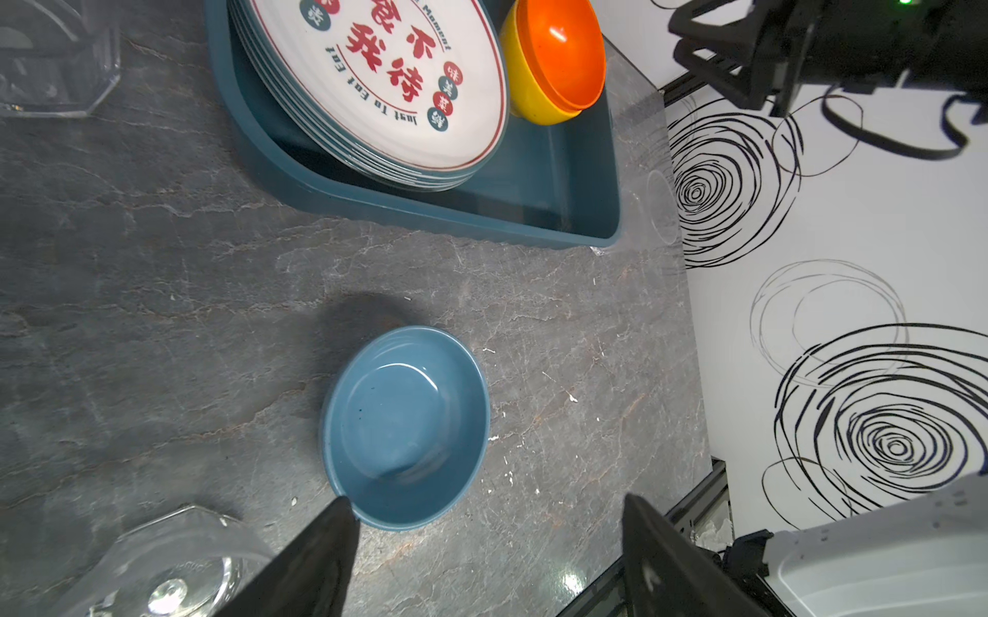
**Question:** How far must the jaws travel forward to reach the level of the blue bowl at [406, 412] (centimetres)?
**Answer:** 14.1

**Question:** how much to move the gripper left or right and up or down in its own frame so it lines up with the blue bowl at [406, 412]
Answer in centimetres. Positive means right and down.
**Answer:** -6.0, 9.1

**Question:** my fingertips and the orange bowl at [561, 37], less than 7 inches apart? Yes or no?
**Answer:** no

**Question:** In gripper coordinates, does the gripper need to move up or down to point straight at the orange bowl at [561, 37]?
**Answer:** up

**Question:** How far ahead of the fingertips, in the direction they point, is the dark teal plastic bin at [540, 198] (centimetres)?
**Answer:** 34.3

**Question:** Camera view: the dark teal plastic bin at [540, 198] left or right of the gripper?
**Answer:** right

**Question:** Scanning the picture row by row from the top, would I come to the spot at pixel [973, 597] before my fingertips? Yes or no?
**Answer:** no

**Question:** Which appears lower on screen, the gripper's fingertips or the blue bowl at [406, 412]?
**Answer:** the gripper's fingertips

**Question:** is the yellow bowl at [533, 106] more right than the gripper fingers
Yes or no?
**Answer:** yes

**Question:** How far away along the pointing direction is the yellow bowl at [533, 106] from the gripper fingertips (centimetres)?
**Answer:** 31.9

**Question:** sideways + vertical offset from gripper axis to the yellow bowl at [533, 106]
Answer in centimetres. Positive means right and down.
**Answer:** 4.6, -10.7

